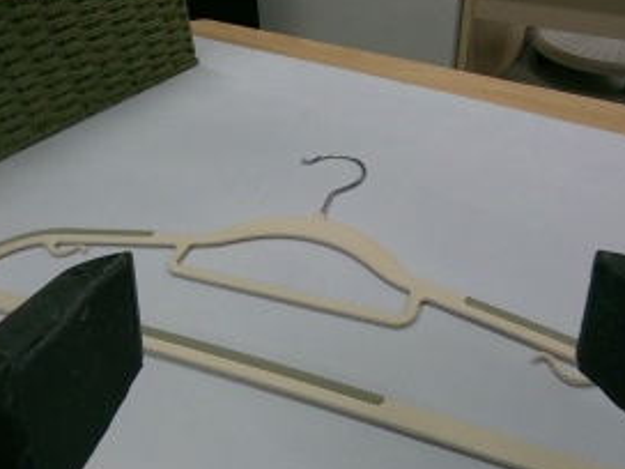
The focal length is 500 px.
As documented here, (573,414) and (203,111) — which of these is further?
(203,111)

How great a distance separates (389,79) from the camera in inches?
21.04

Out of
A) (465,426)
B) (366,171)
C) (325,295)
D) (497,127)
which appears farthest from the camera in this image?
(497,127)

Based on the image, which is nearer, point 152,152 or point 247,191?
point 247,191

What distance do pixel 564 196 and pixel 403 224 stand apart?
0.111 metres

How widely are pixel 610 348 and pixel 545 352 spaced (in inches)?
6.77

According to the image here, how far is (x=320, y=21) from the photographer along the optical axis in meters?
1.659

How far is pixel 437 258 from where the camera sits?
0.297 metres

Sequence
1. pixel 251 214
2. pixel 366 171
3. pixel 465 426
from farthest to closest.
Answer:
1. pixel 366 171
2. pixel 251 214
3. pixel 465 426

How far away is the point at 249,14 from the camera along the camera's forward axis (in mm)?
1523

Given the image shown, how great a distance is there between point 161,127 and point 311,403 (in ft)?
1.015

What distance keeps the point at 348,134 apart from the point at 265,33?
32.5 cm

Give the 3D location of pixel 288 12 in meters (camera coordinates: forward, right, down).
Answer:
(1.701, -0.081, -0.753)

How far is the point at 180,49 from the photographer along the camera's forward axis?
1.727 feet

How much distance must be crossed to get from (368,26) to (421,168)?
1.360 m

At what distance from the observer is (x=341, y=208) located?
0.341 metres

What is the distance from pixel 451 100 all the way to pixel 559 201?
15.8cm

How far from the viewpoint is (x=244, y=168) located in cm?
38.7

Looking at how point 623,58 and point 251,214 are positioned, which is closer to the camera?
point 251,214

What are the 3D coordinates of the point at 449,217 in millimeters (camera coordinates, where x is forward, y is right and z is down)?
(326, 89, -11)

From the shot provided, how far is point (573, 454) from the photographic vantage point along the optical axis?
0.204 m

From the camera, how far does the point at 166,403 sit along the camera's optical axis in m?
0.236

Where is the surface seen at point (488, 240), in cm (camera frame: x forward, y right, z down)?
(30.6, 10.8, 0.4)
